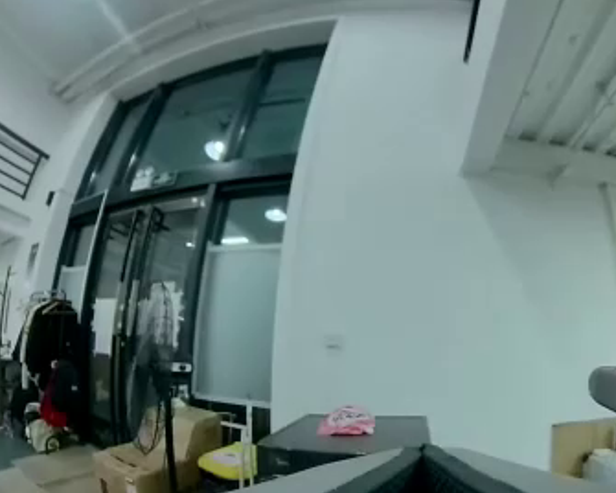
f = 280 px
The actual distance between the spot at pixel (407, 78) and the spot at pixel (449, 229) is close to 1.47 m.
The range from the camera to the spot at pixel (184, 324) is 2.35 m.
The vector from the spot at pixel (418, 381) to the spot at pixel (609, 205) has a length of 1.91 m.
From the viewpoint of this photo, the spot at pixel (449, 229) is 1.59 m away.
Of the spot at pixel (407, 78) and the spot at pixel (440, 427), the one nearer the lens is the spot at pixel (440, 427).
A straight line from the spot at pixel (440, 427) to the spot at pixel (440, 114) would be 2.21 m long.
Between the spot at pixel (418, 381) and the spot at pixel (440, 114), the greater distance from the camera belongs to the spot at pixel (440, 114).
